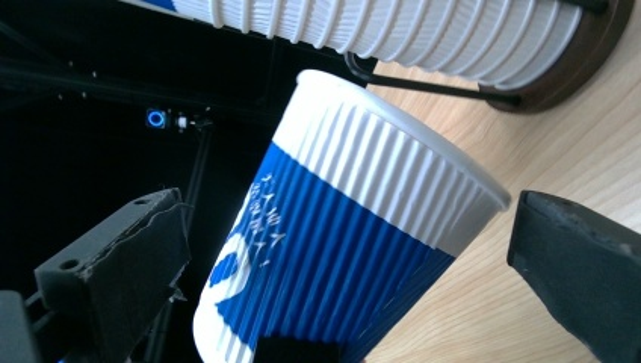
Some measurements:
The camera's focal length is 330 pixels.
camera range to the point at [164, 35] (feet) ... 3.9
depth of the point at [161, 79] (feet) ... 4.3
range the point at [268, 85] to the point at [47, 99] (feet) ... 2.8
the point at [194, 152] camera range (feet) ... 4.6
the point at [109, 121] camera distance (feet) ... 4.4
